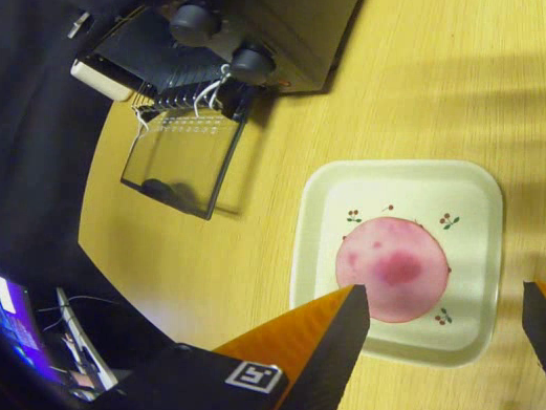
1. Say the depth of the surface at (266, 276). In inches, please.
Depth: 13.0 inches.
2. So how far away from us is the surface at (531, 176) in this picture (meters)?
That's 0.168 meters.
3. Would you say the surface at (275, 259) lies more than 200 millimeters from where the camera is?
Yes.
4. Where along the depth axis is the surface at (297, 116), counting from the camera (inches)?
About 13.5 inches.
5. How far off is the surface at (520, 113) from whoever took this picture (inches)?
It's roughly 7.0 inches from the lens.
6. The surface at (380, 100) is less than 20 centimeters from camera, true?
No.
